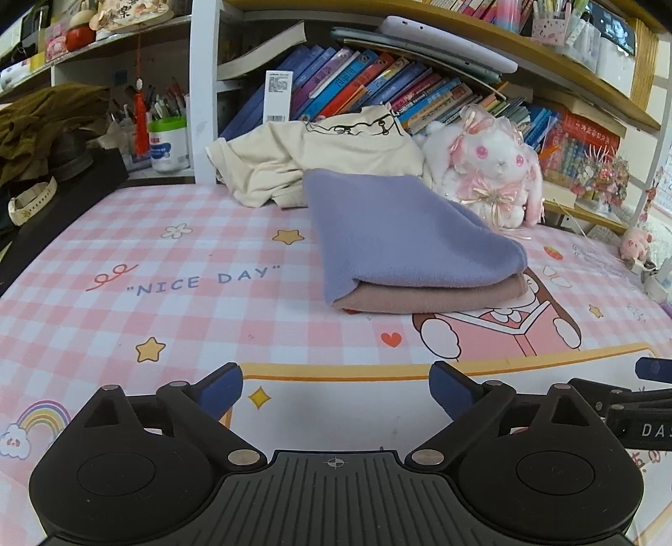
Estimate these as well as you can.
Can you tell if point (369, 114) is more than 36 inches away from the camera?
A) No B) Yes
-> A)
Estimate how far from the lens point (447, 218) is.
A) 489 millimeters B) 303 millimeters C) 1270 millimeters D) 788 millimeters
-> B)
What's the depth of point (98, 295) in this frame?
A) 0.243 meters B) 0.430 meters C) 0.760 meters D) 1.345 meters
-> A)
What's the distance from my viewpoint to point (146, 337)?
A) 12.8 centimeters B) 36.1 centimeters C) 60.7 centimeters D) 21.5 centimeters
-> D)
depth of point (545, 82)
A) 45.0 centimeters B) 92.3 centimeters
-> A)
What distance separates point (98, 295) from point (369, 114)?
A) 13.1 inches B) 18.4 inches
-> B)
